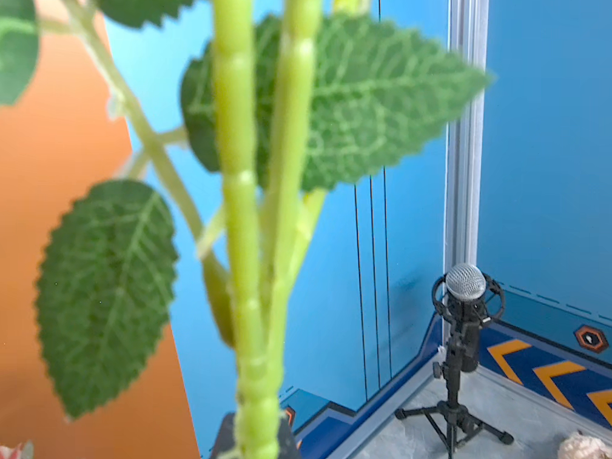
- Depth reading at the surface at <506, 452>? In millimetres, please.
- Around 697 mm
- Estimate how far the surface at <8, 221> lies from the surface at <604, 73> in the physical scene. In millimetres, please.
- Around 752 mm
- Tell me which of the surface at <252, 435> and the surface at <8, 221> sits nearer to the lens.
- The surface at <252, 435>
